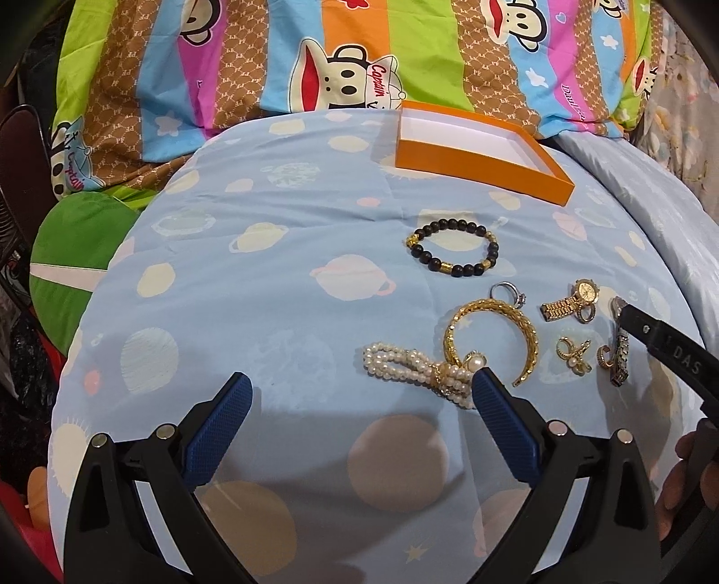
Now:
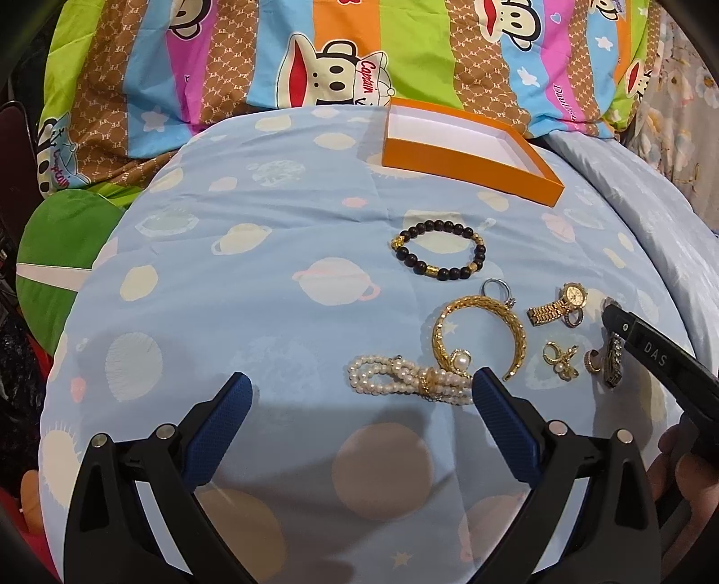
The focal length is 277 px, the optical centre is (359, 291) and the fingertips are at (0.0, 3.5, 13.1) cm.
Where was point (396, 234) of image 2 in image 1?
[411, 232]
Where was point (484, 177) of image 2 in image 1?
[496, 177]
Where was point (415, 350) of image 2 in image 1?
[429, 345]
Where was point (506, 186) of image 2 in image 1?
[518, 186]
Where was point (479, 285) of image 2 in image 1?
[488, 288]
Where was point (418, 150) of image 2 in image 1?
[431, 151]
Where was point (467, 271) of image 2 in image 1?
[481, 267]
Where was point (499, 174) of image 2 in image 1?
[510, 174]
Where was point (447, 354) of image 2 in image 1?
[459, 356]
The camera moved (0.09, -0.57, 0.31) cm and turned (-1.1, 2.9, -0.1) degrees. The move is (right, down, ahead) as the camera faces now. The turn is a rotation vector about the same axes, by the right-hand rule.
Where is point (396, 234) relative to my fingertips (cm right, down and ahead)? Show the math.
In image 1: (411, 232)
Lens distortion: small
Corrected for the turn = (411, 232) rotated by (1.1, -2.9, 0.1) degrees = (397, 227)
Parallax in y = 227 - 234 = -7 px, too small to triangulate
Depth by eye ≈ 19.4 cm
Right of the camera ≈ 2.7 cm
Down from the camera ≈ -4.1 cm
Offset = (right, down, depth) - fingertips = (2.7, -4.1, 19.4) - (0.0, 3.5, 13.1) = (2.7, -7.6, 6.3) cm
Is that point where the fingertips would close? no
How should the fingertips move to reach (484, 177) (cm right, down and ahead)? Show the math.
In image 1: (496, 177)
Lens distortion: too large to triangulate
Depth by eye ≈ 24.6 cm
Right of the camera ≈ 12.9 cm
Down from the camera ≈ -11.7 cm
Offset = (right, down, depth) - fingertips = (12.9, -11.7, 24.6) - (0.0, 3.5, 13.1) = (12.9, -15.2, 11.5) cm
Is that point where the fingertips would close? no
